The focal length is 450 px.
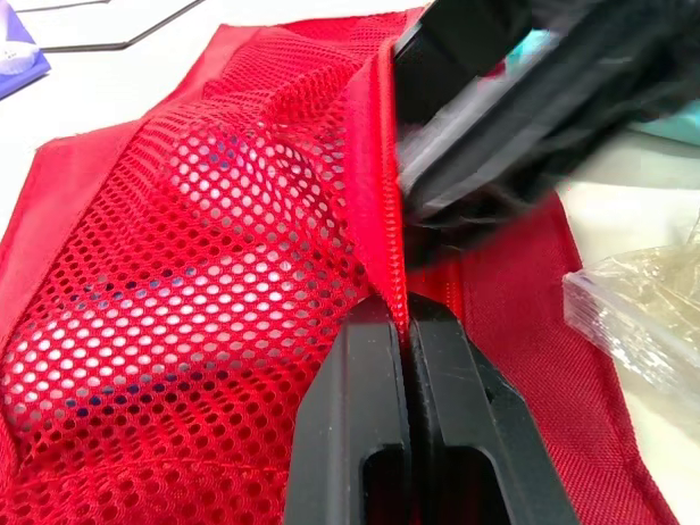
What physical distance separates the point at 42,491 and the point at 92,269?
0.193 feet

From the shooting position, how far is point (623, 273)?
10.9cm

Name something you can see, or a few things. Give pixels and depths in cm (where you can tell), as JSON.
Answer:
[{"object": "mesh pocket", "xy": [192, 286]}, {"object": "zip", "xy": [388, 217], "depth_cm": 8.9}]

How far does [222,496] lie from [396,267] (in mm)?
57

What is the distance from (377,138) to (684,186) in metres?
0.105

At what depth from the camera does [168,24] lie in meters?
0.394

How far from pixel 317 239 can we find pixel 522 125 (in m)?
0.059

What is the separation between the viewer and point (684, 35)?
73mm

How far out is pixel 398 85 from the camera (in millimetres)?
106

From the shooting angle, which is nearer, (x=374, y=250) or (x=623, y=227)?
(x=374, y=250)

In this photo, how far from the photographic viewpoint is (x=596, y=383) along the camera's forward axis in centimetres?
10.4

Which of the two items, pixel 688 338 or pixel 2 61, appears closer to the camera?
pixel 688 338

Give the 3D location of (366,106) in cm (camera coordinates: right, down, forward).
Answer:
(0.4, -3.7, 10.5)

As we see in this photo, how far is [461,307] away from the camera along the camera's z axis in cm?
11.6

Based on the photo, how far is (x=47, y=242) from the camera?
0.505ft

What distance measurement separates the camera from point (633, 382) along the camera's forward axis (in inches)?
4.04

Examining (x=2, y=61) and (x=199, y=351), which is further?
(x=2, y=61)

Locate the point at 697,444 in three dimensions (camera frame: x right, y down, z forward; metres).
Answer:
(0.072, 0.038, 0.091)
